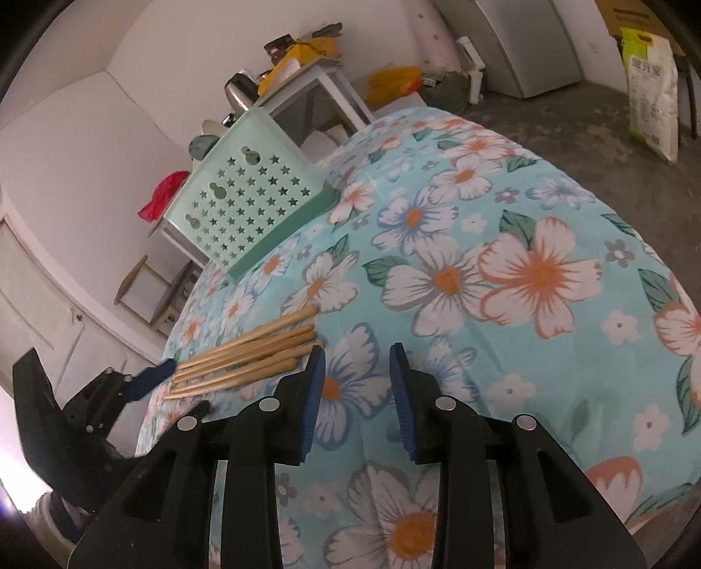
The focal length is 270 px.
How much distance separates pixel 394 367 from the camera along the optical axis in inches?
4.16

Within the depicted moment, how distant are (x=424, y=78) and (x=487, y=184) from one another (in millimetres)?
1757

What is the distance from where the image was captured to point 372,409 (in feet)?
0.355

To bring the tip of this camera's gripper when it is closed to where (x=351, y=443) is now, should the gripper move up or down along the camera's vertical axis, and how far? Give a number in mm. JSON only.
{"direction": "down", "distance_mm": 30}

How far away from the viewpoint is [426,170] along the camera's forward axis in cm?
22.0

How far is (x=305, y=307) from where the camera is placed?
0.178 metres

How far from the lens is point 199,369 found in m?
0.229

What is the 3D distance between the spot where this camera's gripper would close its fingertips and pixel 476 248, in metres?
0.087

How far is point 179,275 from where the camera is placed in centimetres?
133.3

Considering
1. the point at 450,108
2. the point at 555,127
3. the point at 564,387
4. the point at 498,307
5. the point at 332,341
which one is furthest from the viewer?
the point at 450,108

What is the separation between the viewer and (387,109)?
139.7 cm

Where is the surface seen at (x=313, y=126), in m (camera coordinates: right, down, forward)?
(-0.313, -1.119, 1.615)

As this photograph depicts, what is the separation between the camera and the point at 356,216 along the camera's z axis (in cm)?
22.6

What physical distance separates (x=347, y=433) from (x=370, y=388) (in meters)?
0.023

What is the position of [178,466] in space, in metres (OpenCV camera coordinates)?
(-0.047, 0.047, 0.046)

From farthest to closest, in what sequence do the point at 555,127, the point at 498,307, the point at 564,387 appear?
the point at 555,127
the point at 498,307
the point at 564,387

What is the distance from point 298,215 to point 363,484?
0.257m

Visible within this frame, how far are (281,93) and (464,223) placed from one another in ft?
2.817

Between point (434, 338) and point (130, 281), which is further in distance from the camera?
point (130, 281)

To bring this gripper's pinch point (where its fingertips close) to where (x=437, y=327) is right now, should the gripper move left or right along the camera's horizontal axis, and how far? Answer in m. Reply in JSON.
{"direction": "right", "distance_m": 0.036}

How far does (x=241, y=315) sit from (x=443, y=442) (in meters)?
0.217

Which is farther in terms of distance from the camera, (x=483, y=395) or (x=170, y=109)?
(x=170, y=109)

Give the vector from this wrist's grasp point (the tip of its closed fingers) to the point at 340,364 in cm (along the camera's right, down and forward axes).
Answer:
(-1.1, 0.3, 0.5)

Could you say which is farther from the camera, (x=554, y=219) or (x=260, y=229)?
(x=260, y=229)

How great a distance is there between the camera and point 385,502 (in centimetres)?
7.6

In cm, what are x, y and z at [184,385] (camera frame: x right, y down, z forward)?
(-18.5, 10.4, 22.9)

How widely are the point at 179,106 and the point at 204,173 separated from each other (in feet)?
8.038
